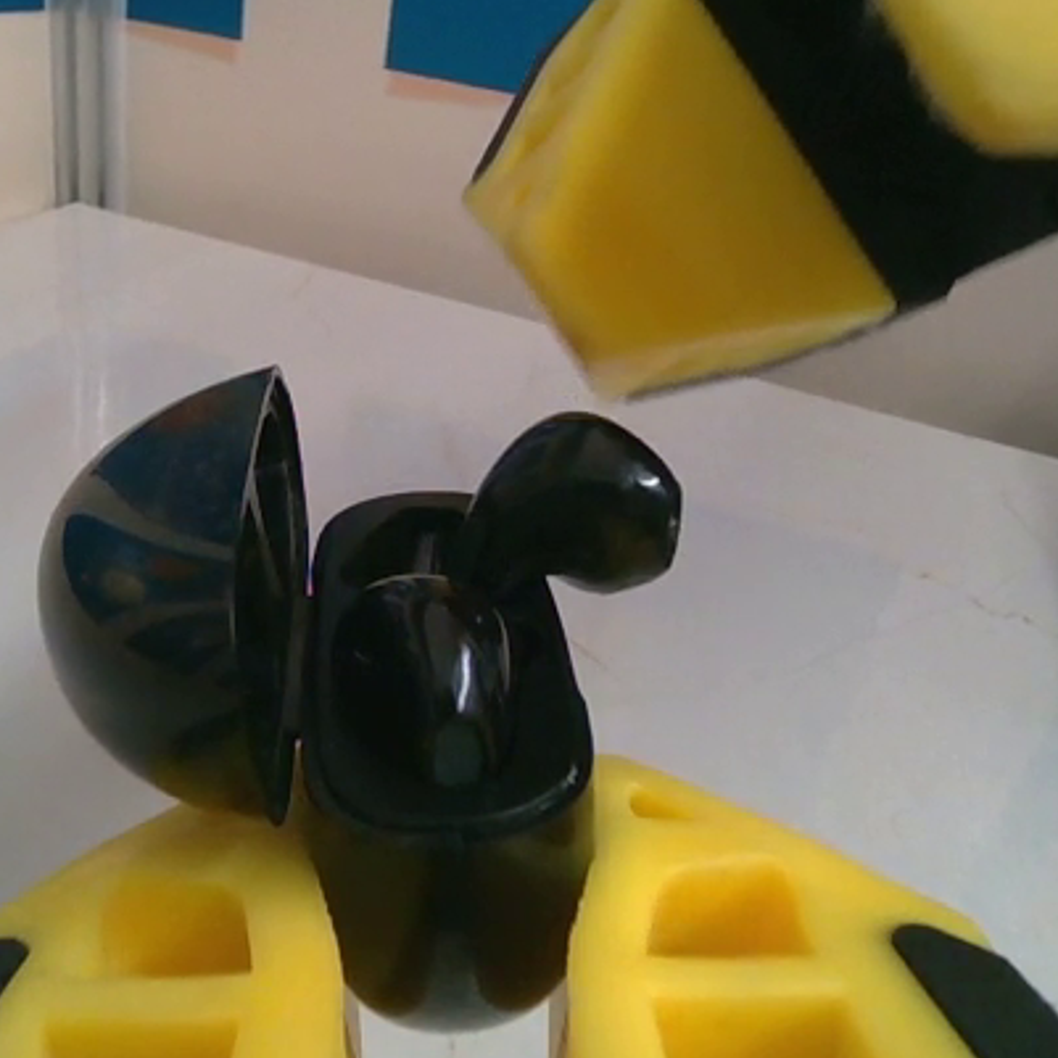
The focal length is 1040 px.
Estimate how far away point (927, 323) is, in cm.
63.6
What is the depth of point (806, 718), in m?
0.350
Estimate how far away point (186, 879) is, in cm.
6.9
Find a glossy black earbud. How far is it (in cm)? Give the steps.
Pixel: (579, 505)
Endpoints: (563, 415), (563, 576)
Span in pixels = 576 − 415 = 161 px
Physical span ≈ 1.3 cm
Depth = focal length × physical span / span in pixels = 1040 × 1.3 / 161 = 8.4 cm
